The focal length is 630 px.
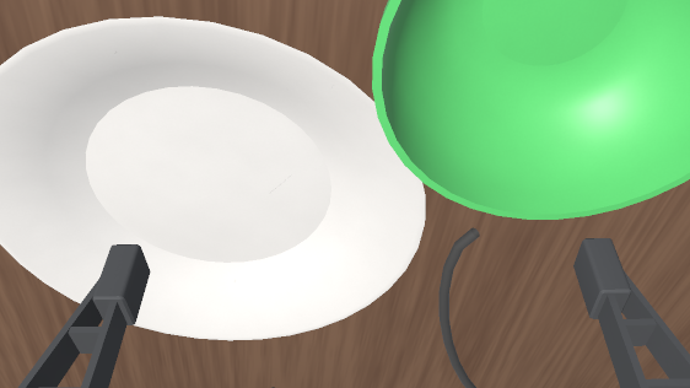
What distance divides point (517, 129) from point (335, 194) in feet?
0.294

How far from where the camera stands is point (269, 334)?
34.6 cm

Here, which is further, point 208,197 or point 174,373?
point 174,373

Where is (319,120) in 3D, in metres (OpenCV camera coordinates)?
(-0.010, -0.030, 0.262)

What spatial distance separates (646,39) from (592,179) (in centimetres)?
5.6

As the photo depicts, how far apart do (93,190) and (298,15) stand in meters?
0.134

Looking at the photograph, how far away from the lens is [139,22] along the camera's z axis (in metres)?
0.214

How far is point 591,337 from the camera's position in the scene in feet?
1.269

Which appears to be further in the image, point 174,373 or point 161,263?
point 174,373

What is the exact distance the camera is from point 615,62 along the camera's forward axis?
0.242 metres

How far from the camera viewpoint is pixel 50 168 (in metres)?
0.283

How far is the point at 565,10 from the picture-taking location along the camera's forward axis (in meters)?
0.229

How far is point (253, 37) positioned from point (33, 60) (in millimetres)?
80

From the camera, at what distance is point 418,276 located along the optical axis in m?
0.348

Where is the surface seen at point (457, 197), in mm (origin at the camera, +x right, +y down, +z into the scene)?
(42, 1, 235)

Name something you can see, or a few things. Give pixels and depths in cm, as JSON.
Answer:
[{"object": "bowl", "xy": [565, 86], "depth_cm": 25.1}, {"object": "plate", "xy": [194, 176], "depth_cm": 29.2}]

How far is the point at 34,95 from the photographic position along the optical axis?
0.806ft
